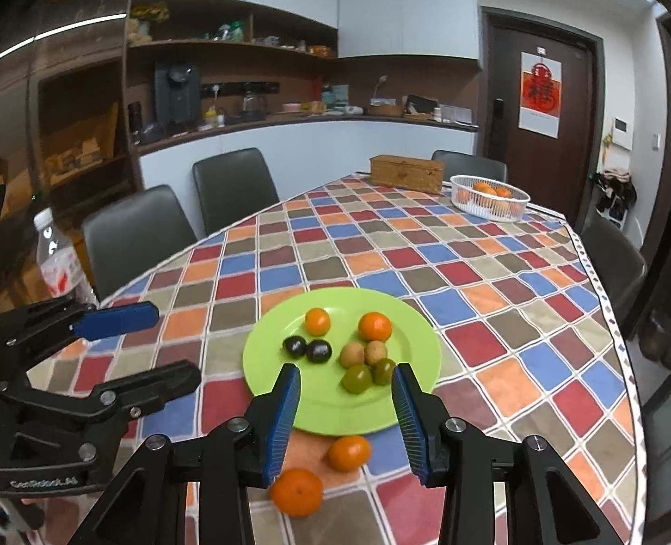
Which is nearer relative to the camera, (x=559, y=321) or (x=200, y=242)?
(x=559, y=321)

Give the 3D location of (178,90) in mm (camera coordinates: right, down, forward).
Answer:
(-813, -956, 1086)

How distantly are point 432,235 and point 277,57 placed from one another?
181.1cm

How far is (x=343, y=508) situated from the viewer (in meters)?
0.170

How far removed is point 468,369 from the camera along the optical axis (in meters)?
0.289

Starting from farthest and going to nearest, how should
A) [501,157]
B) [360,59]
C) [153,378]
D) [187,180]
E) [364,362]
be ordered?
[501,157], [360,59], [187,180], [364,362], [153,378]

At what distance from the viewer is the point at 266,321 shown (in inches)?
13.63

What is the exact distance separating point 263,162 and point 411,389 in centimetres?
130.9

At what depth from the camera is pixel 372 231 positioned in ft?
2.034

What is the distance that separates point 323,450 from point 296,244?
0.420 metres

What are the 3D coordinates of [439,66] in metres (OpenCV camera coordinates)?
(0.735, -1.536, 1.591)

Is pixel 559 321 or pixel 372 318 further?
pixel 559 321

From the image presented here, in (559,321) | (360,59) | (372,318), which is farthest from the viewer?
(360,59)

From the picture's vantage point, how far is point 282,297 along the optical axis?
41.7 cm

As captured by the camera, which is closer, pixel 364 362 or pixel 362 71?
pixel 364 362

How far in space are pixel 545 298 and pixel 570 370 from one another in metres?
0.168

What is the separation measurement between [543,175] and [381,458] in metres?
2.395

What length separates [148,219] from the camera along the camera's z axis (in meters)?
0.790

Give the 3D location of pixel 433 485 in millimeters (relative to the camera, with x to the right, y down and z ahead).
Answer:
(27, 60, 60)

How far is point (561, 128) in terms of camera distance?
4.792ft

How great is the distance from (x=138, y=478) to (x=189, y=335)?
0.337m

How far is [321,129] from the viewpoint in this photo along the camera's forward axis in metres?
1.643

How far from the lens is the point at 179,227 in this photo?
2.835 ft
